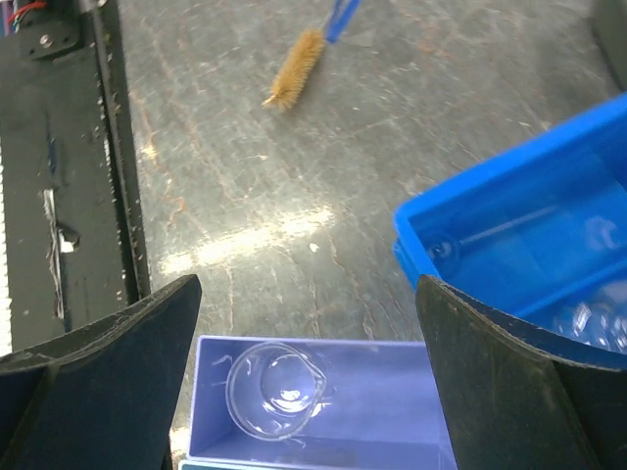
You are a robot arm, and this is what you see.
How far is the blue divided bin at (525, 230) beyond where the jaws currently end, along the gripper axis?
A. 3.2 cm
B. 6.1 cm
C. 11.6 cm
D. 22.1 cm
C
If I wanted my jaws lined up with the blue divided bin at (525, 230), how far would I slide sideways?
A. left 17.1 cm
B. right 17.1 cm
B
